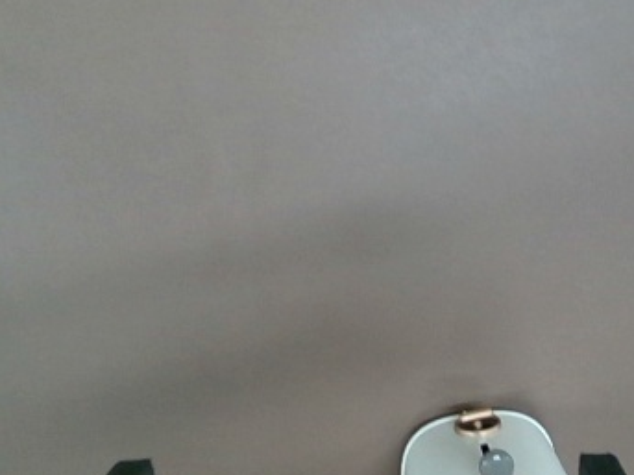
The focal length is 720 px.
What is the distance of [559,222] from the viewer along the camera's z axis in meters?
0.599

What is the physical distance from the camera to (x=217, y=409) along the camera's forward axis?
2.163 ft

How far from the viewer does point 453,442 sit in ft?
1.924

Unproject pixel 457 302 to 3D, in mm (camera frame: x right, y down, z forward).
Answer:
(123, 57, 619)

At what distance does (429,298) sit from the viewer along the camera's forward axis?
622mm

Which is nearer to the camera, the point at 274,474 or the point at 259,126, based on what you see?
the point at 259,126

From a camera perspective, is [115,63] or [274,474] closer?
[115,63]

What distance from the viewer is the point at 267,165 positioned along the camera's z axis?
2.035ft

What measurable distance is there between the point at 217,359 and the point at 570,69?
397 millimetres

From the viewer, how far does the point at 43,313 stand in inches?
26.08

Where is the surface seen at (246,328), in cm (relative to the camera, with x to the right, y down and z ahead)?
(-5.9, 7.9, 64.4)

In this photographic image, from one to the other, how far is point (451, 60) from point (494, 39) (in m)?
0.040

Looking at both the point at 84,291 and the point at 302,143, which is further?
the point at 84,291

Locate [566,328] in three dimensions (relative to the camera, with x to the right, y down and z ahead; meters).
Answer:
(0.220, 0.080, 0.612)

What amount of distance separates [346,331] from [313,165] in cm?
14.8

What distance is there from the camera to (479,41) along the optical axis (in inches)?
23.02

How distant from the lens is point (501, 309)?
2.021 ft

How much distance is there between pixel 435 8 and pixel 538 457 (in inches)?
14.72

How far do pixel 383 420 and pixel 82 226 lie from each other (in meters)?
0.312

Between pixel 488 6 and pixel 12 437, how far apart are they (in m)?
0.564

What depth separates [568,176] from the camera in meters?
0.592
